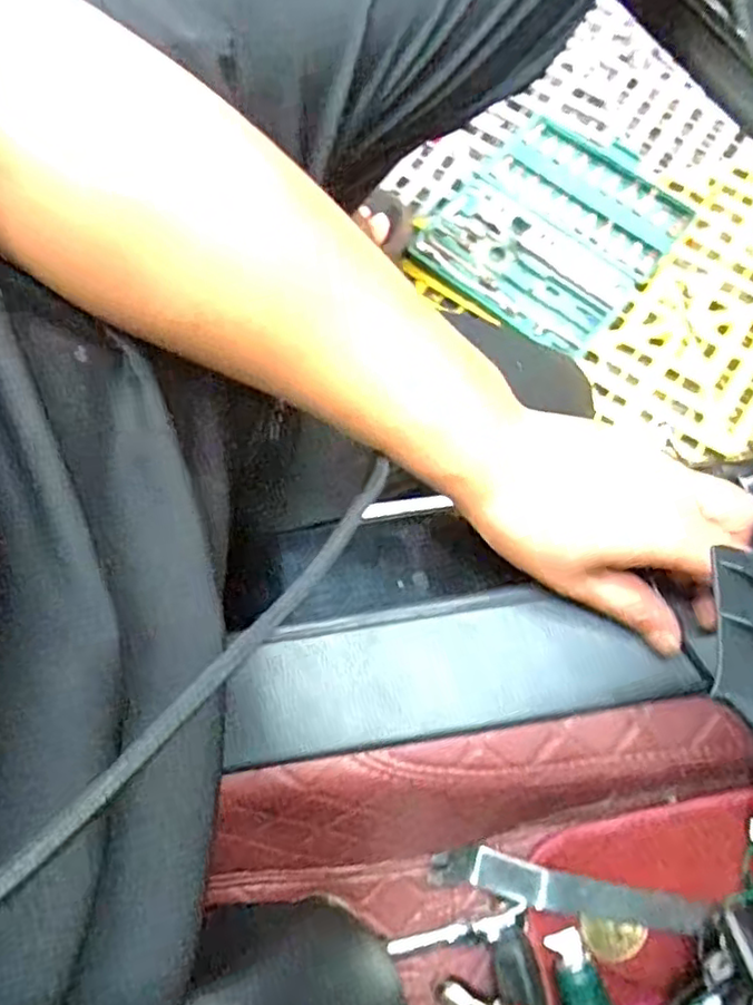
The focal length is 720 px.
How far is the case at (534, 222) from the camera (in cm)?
84.1
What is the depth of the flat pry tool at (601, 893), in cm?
41.7
